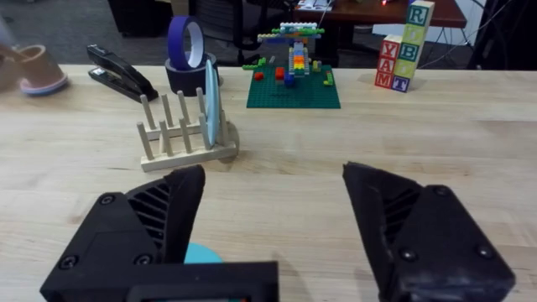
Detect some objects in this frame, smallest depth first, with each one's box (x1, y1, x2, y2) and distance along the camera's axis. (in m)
- cyan round plate: [184, 242, 222, 264], 0.308 m
- cyan round plate: [206, 60, 220, 147], 0.362 m
- wooden letter block: [403, 23, 426, 45], 0.490 m
- wooden letter block: [399, 43, 420, 62], 0.510 m
- blue tape roll: [168, 16, 205, 70], 0.514 m
- wooden letter block: [380, 34, 402, 60], 0.517 m
- colorful lego structure: [375, 1, 435, 92], 0.523 m
- wooden letter block: [394, 59, 417, 79], 0.529 m
- colorful lego structure: [258, 23, 325, 77], 0.531 m
- black tape roll: [164, 53, 218, 96], 0.536 m
- wooden letter block: [378, 57, 395, 74], 0.542 m
- wooden letter block: [391, 76, 410, 92], 0.548 m
- brown cup: [17, 45, 65, 88], 0.550 m
- green lego baseplate: [247, 65, 341, 108], 0.553 m
- black stapler: [86, 44, 158, 102], 0.559 m
- wooden letter block: [375, 71, 393, 89], 0.561 m
- black office chair: [189, 0, 291, 65], 1.799 m

